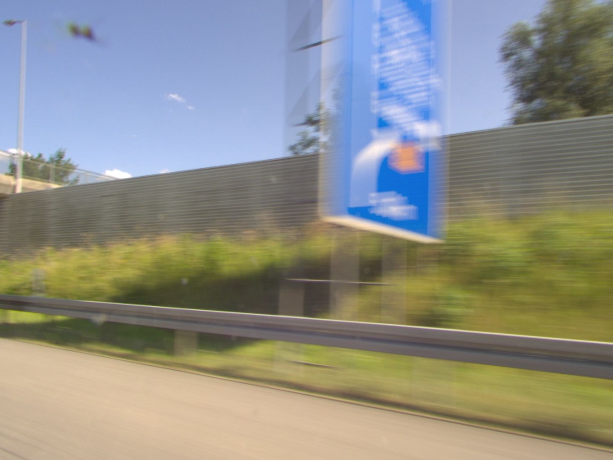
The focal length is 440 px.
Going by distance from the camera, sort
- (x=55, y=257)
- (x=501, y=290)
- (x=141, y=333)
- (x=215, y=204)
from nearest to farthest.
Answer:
(x=501, y=290)
(x=141, y=333)
(x=215, y=204)
(x=55, y=257)

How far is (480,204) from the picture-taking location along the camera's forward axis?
37.0 feet

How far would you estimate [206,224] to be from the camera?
16267mm

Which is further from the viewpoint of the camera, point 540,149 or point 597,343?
point 540,149

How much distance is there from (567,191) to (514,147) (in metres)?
1.64

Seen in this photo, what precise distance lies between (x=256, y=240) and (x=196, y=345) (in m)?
5.76

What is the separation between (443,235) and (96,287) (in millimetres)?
10882

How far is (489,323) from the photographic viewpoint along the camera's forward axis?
25.4 feet

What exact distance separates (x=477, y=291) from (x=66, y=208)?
62.8 ft

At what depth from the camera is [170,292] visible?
1283 centimetres

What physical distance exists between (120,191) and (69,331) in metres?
10.3

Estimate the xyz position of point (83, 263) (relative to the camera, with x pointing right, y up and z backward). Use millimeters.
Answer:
(-8320, -1208, -16770)

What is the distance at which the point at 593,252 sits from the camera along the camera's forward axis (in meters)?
8.05

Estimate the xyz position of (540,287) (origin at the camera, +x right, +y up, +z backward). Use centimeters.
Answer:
(433, -103, -801)

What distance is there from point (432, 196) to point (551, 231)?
257 cm

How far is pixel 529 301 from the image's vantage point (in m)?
7.73

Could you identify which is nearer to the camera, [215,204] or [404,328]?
[404,328]

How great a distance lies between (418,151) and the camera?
30.4 ft

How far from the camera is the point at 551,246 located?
27.9 feet

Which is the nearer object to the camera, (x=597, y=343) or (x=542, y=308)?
(x=597, y=343)

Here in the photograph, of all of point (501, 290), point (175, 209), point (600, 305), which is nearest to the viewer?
point (600, 305)

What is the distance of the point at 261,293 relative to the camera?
11323 mm

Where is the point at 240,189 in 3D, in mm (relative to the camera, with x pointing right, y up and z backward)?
(-2312, 1335, -15617)
